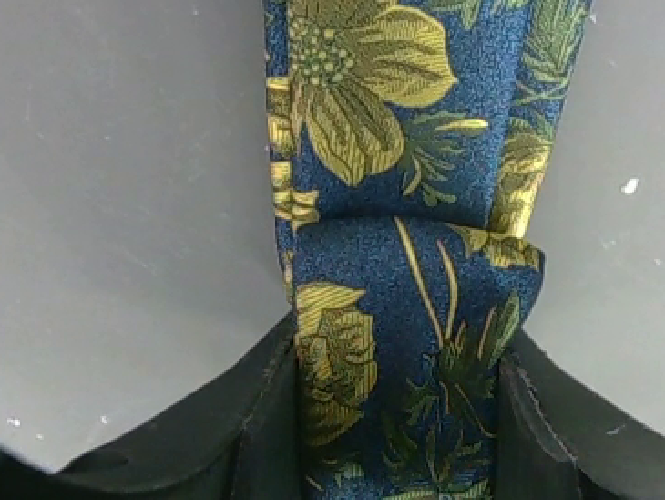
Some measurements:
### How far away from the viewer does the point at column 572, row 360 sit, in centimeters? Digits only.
15.8

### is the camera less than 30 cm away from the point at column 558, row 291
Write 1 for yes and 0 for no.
1

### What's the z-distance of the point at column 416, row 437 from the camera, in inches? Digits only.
4.7

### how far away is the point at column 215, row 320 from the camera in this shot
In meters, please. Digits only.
0.153

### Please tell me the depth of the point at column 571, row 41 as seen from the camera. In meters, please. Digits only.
0.100

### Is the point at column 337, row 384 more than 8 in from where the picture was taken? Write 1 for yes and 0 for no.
0

